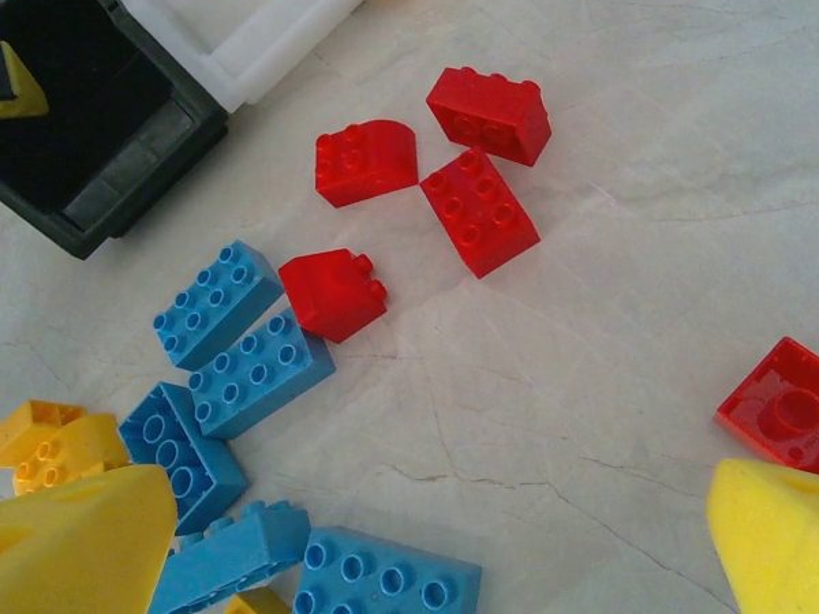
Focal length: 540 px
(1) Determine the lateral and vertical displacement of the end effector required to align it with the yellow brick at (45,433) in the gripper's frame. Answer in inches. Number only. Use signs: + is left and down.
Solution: [7.8, 4.5]
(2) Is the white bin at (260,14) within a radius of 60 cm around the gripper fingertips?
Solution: Yes
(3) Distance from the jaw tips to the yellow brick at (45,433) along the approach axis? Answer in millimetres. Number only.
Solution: 142
